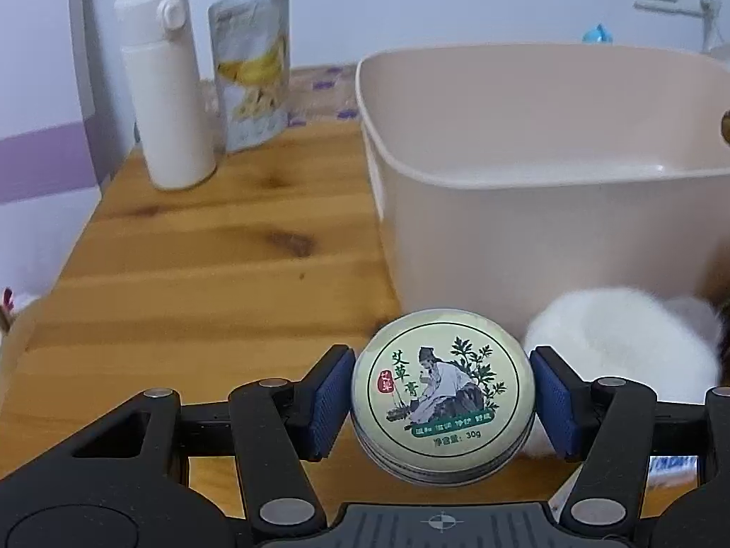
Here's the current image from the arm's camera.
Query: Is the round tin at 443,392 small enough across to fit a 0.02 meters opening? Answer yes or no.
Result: no
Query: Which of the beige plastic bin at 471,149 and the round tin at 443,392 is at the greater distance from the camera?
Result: Looks like the beige plastic bin.
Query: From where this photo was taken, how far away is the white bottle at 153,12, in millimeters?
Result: 338 millimeters.
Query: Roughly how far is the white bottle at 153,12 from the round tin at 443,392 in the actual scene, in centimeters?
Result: Around 37.0 centimeters, point to point.
